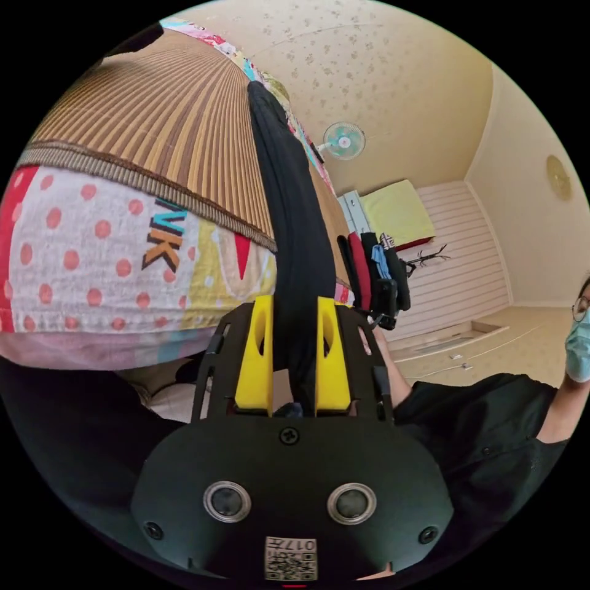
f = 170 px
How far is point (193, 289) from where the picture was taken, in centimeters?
Approximately 11.4 centimeters.
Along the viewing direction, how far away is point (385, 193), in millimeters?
Estimated at 1952 millimeters.
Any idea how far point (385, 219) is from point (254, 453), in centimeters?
My estimate is 256.6 centimeters.
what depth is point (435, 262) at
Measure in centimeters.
Roughly 200.3 centimeters.
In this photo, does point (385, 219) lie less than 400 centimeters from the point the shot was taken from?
Yes
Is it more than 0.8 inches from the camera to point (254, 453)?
Yes
